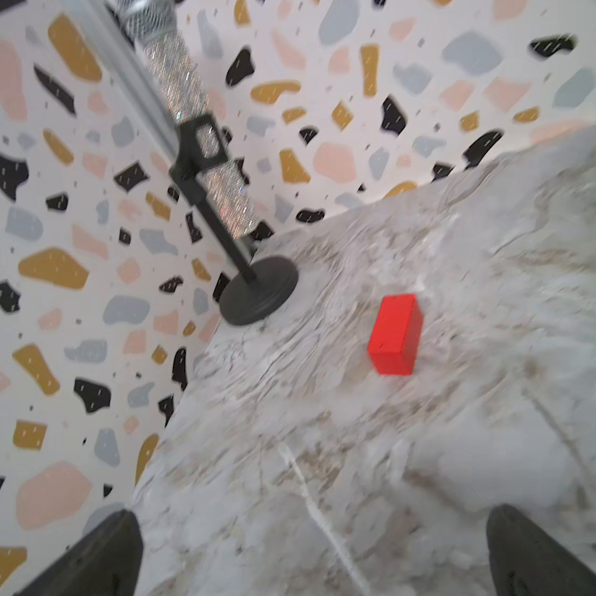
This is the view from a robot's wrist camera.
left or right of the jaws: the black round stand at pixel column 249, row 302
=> Left.
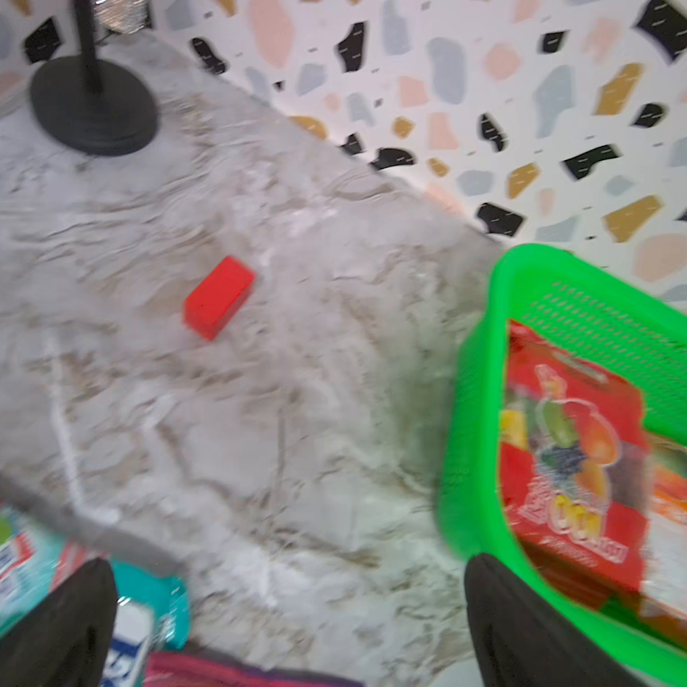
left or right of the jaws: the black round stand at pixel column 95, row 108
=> Left.
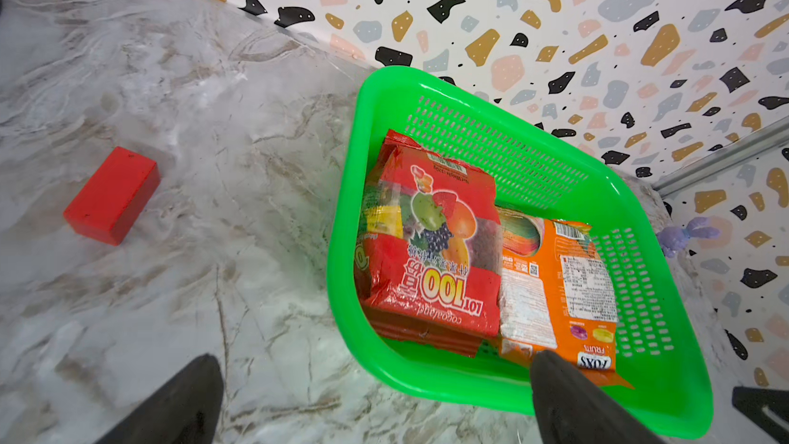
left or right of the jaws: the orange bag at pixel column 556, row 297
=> Right.
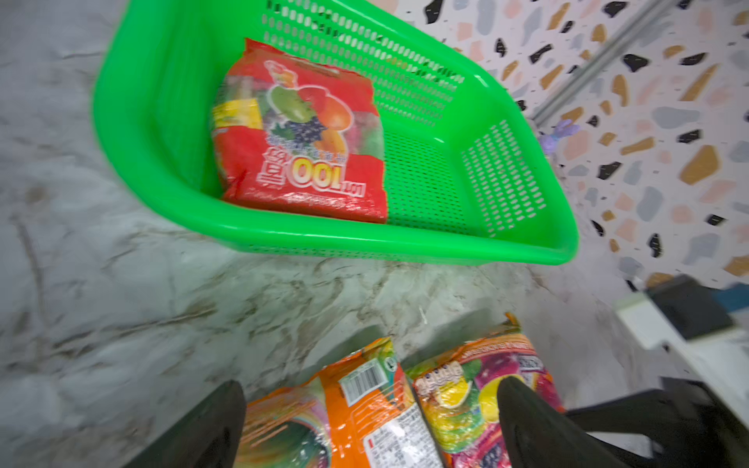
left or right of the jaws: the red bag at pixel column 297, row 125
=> Left.
